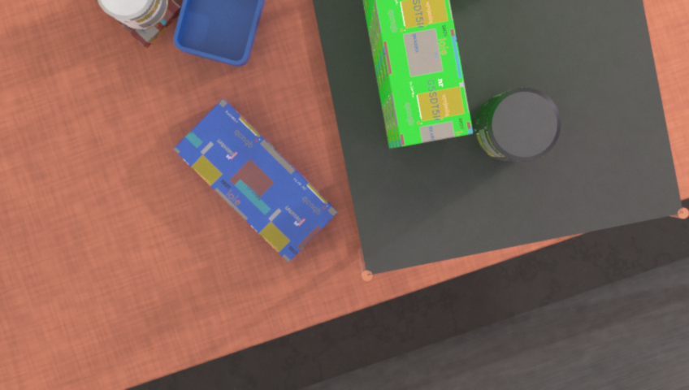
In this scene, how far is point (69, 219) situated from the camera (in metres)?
1.591

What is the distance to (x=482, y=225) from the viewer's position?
1.263 metres

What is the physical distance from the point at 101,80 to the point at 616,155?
2.171 feet

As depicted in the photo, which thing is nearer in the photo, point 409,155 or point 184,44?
point 409,155

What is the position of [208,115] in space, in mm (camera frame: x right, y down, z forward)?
(-165, -96, 1552)

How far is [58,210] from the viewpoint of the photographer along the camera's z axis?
5.219ft

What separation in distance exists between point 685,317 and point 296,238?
57.3cm

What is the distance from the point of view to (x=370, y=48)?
1258mm

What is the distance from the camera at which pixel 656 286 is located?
6.752 feet

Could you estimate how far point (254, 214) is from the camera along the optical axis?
1556mm

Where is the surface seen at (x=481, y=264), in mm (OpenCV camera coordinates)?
(170, 86, 1592)

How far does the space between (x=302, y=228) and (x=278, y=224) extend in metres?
0.030

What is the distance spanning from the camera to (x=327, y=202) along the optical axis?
61.24 inches

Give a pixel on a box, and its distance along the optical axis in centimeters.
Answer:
(255, 179), 155.5 centimeters

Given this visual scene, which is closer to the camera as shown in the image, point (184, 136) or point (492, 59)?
point (492, 59)

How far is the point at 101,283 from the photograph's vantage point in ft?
5.228

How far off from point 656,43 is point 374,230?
1.730 ft

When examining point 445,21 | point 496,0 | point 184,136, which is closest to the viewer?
point 445,21
